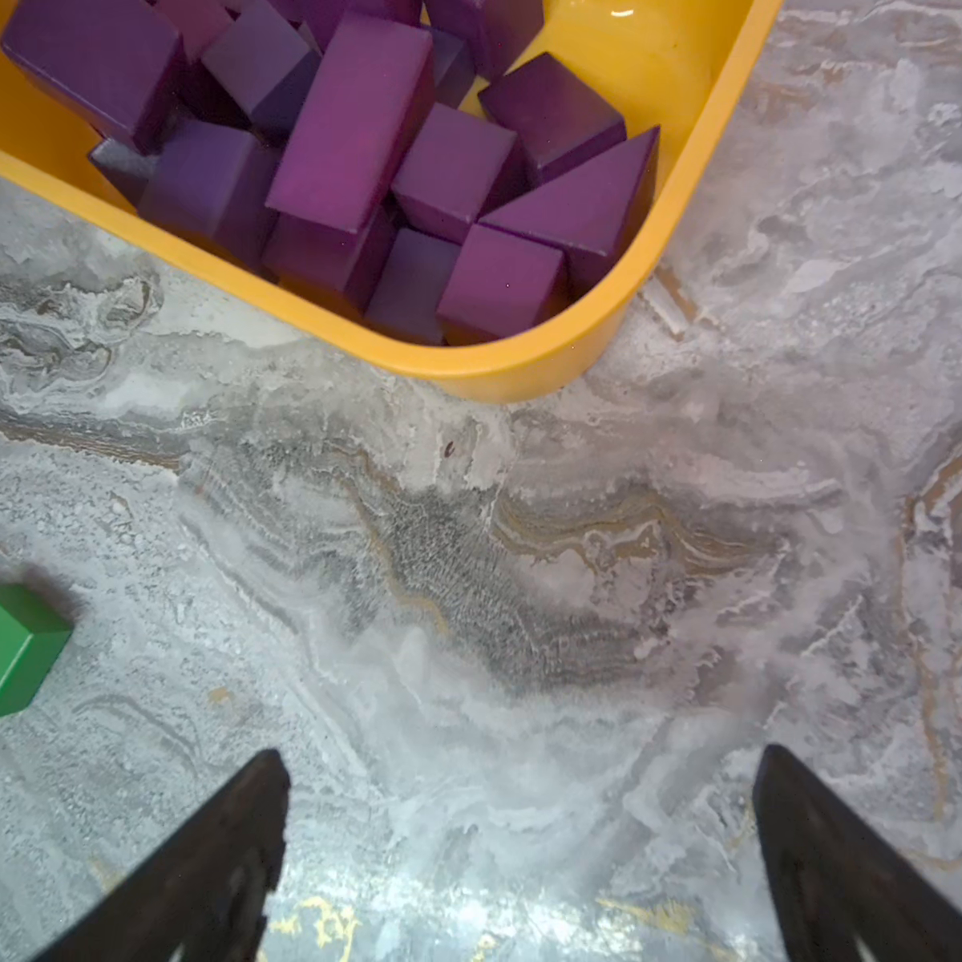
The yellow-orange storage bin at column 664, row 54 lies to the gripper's right.
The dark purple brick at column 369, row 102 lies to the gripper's left.
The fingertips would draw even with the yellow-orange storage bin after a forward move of 162 millimetres.
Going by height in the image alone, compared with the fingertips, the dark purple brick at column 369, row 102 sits higher.
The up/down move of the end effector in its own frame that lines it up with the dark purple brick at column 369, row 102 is 107 millimetres up.
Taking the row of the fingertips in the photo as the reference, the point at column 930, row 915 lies below it.
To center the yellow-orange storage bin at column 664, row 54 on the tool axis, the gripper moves 50 millimetres to the right and 124 millimetres up.
